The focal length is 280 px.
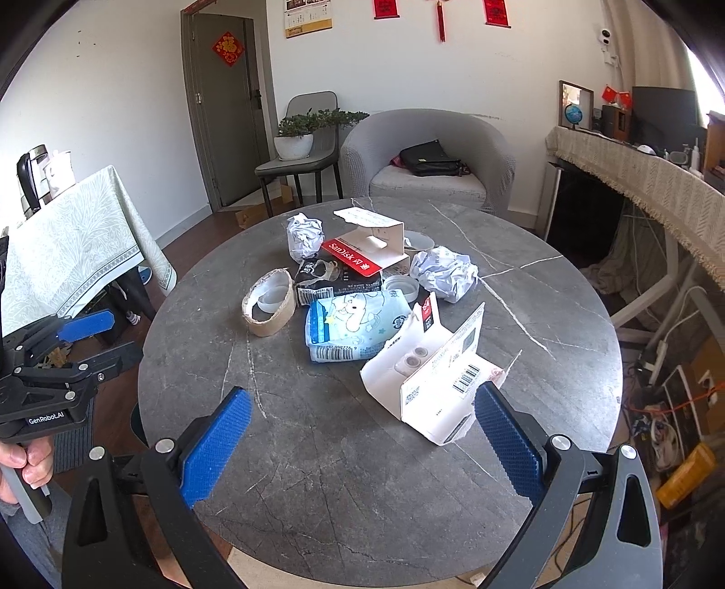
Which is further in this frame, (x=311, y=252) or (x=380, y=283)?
(x=311, y=252)

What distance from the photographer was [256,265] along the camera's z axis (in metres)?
0.304

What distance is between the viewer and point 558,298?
0.735 feet

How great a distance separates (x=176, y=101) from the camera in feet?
4.563

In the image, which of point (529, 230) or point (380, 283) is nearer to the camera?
point (380, 283)

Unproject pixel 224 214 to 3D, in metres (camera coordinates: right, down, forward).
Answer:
(-1.181, -0.777, 2.091)

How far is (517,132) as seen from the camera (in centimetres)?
117.7

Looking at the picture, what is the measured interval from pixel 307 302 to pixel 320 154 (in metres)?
1.416

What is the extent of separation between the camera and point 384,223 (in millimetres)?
227

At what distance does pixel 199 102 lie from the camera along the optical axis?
1.562 m

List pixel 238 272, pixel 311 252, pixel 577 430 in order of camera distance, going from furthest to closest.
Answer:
pixel 238 272 > pixel 311 252 > pixel 577 430

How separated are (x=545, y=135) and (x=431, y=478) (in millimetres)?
1784

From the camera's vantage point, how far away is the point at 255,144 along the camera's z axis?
2343 mm

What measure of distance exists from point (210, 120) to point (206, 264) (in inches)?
94.24

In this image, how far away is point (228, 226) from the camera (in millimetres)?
1845

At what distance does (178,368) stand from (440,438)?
0.204 meters

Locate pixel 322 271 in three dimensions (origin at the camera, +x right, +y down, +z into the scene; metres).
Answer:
(-0.033, -0.030, 0.237)

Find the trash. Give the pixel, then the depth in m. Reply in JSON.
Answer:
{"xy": [362, 286], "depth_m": 0.222}
